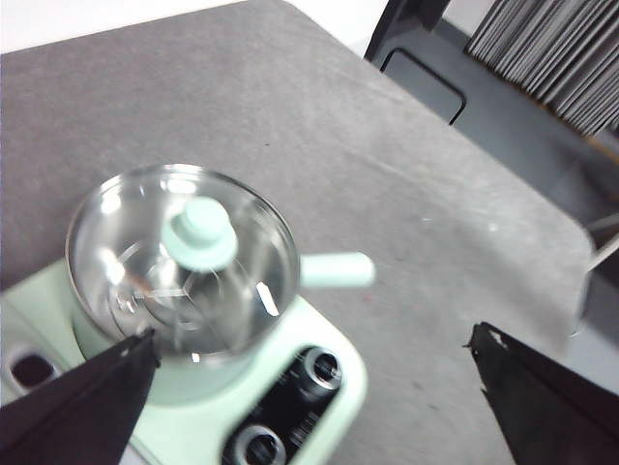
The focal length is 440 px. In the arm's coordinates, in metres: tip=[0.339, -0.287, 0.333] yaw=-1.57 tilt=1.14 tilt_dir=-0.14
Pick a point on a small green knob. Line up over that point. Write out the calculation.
Small green knob: pixel (199, 232)
Going straight down, the gripper lands: below the picture
Gap right in the picture ≈ -0.045 m
Gap up in the picture ≈ 0.127 m
Picture right, in the arm's axes = (cos(yaw), sin(yaw)) = (cos(-1.57), sin(-1.57)) = (0.001, -1.000)
Picture up, in the arm's axes = (-sin(yaw), cos(yaw)) = (1.000, 0.001)
Move = gap right · picture right + gap up · picture up = -0.045 · (0.001, -1.000) + 0.127 · (1.000, 0.001) = (0.127, 0.045) m
Target = tip + move = (0.339, -0.287) + (0.127, 0.045) = (0.466, -0.242) m
Distance to move = √(0.127² + 0.045²) = 0.135 m
Already lined up (within 0.02 m)? 0.135 ≥ 0.02, so no
